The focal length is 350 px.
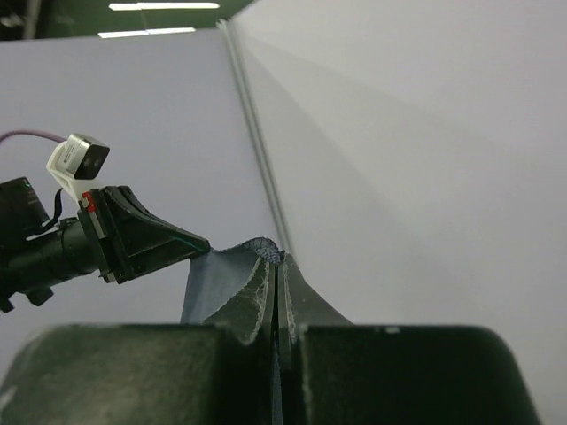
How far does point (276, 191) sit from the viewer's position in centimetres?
102.3

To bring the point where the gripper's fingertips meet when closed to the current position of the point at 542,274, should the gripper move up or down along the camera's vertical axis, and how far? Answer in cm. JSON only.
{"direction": "down", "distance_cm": 7.9}

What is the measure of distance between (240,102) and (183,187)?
0.951ft

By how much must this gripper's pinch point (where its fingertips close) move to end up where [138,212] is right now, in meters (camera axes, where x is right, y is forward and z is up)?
(-0.150, 0.218, 0.022)

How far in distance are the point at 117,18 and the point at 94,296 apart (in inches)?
118.13

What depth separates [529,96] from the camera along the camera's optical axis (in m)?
0.484

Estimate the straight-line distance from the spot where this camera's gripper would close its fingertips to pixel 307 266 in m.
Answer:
0.907

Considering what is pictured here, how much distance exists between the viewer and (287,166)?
3.096 feet

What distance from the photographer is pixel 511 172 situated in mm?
536

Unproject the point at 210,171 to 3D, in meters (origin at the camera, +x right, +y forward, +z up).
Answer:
(-0.191, 0.924, 0.112)

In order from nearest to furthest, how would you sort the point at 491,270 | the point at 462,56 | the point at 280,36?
1. the point at 462,56
2. the point at 491,270
3. the point at 280,36

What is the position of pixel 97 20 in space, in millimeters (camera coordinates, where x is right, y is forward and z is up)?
(-1569, 2903, 1634)

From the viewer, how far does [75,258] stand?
0.352 meters

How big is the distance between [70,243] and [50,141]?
49.3 centimetres

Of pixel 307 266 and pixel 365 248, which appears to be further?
pixel 307 266

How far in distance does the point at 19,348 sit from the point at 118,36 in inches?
27.70

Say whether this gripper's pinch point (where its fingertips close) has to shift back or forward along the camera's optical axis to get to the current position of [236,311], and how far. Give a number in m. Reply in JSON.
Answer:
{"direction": "back", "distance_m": 0.063}

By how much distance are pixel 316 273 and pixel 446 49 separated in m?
0.668

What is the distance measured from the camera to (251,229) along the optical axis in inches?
39.97

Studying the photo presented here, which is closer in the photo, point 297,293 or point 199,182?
point 297,293

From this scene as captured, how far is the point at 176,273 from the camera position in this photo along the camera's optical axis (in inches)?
35.03

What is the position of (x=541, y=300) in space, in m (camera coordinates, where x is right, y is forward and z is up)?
(0.433, 0.571, -0.145)

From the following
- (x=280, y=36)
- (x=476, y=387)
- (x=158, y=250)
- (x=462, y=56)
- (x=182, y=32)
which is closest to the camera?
(x=476, y=387)

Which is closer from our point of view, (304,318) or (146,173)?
(304,318)

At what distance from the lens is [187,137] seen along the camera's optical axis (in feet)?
2.896

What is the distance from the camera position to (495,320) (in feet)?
2.121

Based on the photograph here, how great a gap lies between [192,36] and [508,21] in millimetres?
706
